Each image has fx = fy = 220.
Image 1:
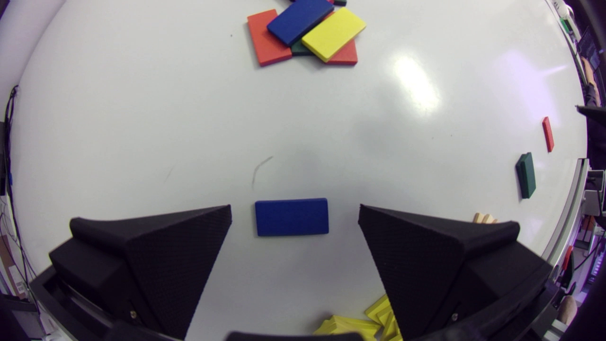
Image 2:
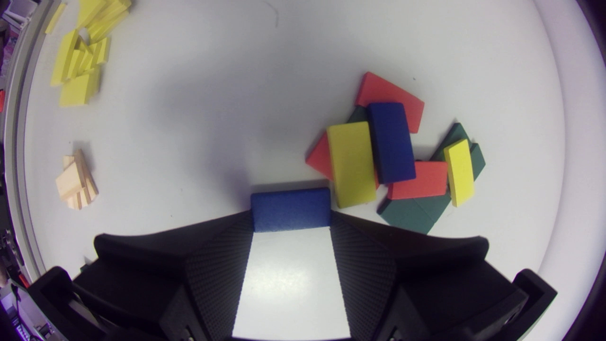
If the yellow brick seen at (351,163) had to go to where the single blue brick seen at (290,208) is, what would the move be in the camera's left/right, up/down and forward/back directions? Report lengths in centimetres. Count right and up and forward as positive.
[-3.1, -2.9, +3.1]
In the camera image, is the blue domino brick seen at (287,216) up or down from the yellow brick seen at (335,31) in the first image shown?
down
